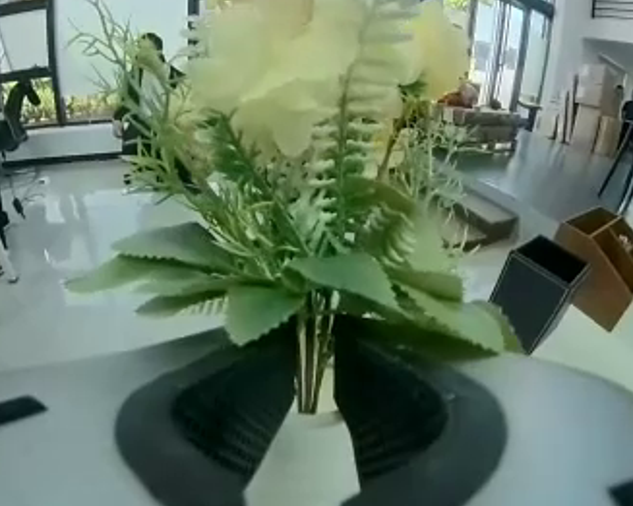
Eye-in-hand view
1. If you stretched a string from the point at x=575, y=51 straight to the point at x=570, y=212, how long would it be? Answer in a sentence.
The distance from the point at x=575, y=51 to the point at x=570, y=212 is 5.22 m.
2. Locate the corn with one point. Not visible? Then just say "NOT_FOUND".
NOT_FOUND
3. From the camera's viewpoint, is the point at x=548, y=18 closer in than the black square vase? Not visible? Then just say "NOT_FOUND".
No.
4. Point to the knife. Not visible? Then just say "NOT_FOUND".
NOT_FOUND
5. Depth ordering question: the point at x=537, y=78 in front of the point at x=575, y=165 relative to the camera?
No.
